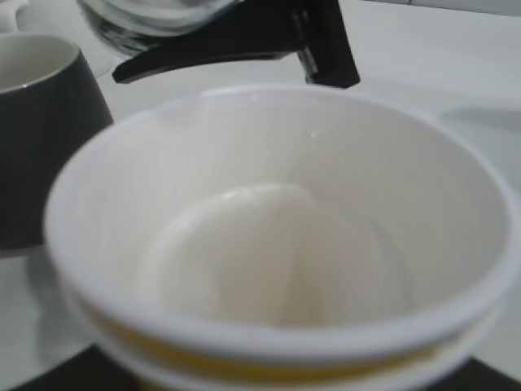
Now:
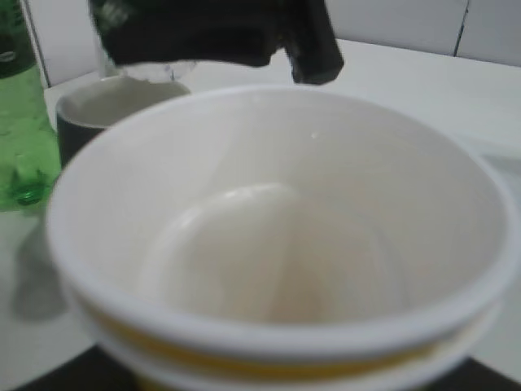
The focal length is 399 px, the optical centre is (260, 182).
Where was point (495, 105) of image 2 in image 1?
[452, 52]
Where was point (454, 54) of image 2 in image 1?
[409, 1]
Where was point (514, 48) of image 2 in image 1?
out of view
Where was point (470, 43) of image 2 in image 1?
out of view
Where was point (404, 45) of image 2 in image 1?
out of view
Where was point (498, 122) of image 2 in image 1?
[456, 70]
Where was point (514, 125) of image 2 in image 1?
[473, 72]
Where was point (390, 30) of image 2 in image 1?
out of view
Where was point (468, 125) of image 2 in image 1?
[425, 75]
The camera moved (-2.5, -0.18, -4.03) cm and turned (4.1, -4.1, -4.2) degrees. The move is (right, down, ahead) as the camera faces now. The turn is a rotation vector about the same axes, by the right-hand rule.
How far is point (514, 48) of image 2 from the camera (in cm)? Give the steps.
Same point in image 1: out of view, so can't triangulate
Depth ≈ 51.4 cm
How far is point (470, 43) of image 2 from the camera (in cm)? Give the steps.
Same point in image 1: out of view, so can't triangulate
Depth ≈ 54.0 cm
